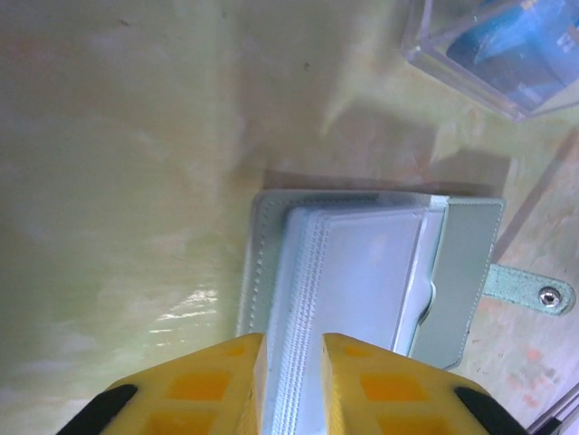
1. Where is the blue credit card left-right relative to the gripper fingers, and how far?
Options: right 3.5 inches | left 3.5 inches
right 3.5 inches
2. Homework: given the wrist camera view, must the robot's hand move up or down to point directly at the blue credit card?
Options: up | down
up
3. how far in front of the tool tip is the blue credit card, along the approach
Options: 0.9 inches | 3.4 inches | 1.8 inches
3.4 inches
